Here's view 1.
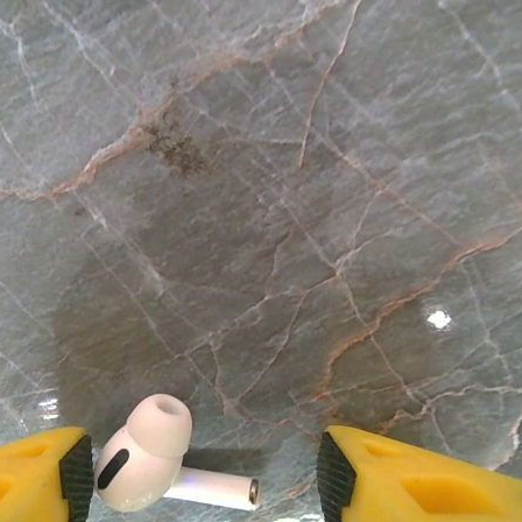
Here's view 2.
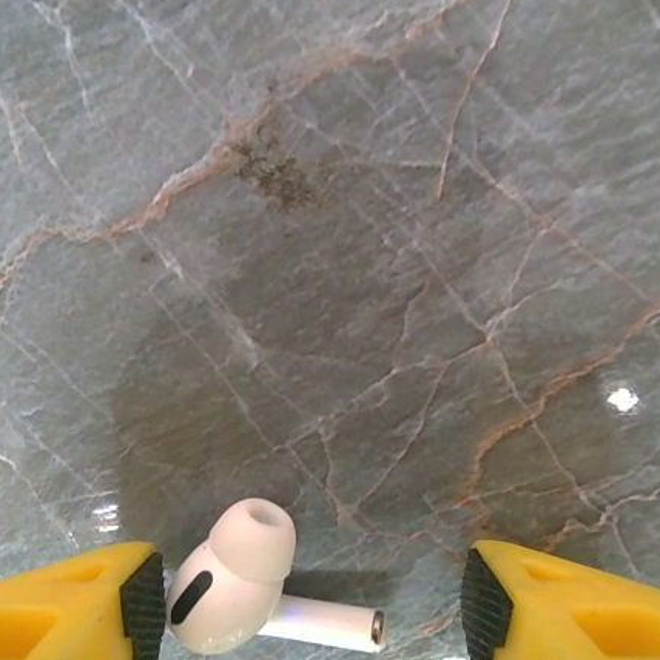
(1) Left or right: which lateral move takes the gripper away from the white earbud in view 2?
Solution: Right.
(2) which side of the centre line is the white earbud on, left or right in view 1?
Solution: Left.
